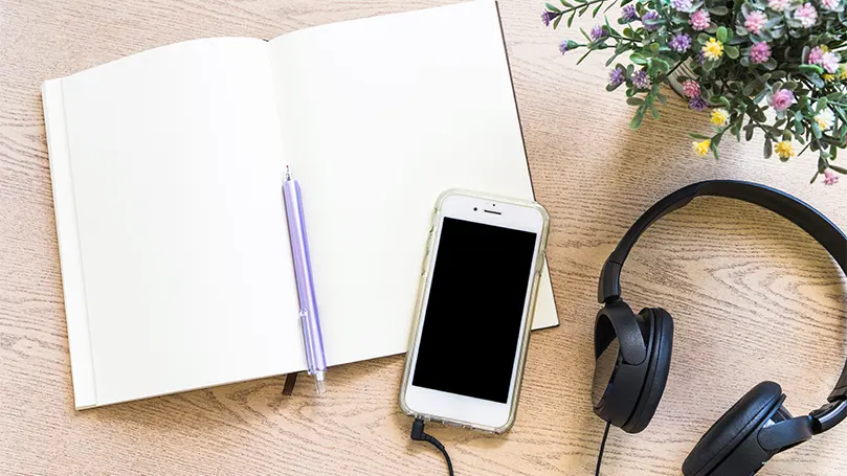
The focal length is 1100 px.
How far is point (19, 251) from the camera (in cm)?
69.8
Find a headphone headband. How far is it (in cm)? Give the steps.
Position in the image: (726, 190)
Edges: (606, 259), (818, 211)
Apparent size = √((818 − 606)² + (259 − 211)²) = 217 px
True size ≈ 13.0 cm
Depth = focal length × true size ÷ apparent size = 1100 × 13.0 ÷ 217 = 65.9 cm
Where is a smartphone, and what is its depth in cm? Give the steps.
Position in the image: (473, 310)
Edges: (454, 423), (494, 197)
Apparent size = √((494 − 454)² + (423 − 197)²) = 230 px
True size ≈ 14.2 cm
Depth = focal length × true size ÷ apparent size = 1100 × 14.2 ÷ 230 = 67.9 cm
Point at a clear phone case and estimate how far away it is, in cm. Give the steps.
Position in the image: (524, 331)
Edges: (452, 425), (498, 197)
Apparent size = √((498 − 452)² + (425 − 197)²) = 233 px
True size ≈ 14.4 cm
Depth = focal length × true size ÷ apparent size = 1100 × 14.4 ÷ 233 = 68.0 cm
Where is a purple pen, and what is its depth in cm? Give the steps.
Position in the image: (304, 280)
Edges: (287, 165), (320, 391)
Apparent size = √((320 − 287)² + (391 − 165)²) = 228 px
True size ≈ 13.9 cm
Depth = focal length × true size ÷ apparent size = 1100 × 13.9 ÷ 228 = 67.1 cm
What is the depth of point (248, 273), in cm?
66.9
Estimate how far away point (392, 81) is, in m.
0.691
